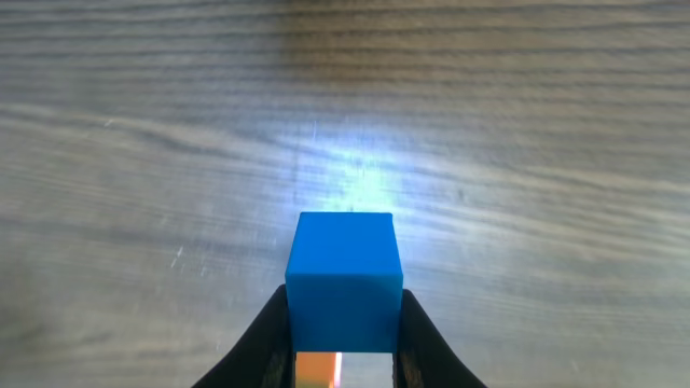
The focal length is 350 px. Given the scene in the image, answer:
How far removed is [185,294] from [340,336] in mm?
197

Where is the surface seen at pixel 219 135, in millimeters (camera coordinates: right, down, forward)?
(-71, -36, 200)

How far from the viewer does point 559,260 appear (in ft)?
0.73

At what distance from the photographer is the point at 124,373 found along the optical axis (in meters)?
0.27

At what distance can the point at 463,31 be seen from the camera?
18.1 cm

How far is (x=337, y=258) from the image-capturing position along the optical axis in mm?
81

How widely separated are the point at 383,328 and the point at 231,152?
0.15 meters

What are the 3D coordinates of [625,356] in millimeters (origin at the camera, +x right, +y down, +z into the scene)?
(200, 112, 248)

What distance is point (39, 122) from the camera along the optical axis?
0.663ft

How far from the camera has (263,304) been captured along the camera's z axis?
24.3 cm

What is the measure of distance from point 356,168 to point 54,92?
175 millimetres

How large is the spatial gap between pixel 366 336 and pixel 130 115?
19.2cm

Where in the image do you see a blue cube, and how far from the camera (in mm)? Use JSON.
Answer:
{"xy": [345, 274], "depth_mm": 76}

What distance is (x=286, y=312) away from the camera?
78mm

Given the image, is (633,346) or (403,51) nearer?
(403,51)

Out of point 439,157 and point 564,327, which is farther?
point 564,327

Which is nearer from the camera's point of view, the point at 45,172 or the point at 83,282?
the point at 45,172

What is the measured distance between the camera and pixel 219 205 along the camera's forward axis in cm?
21.7
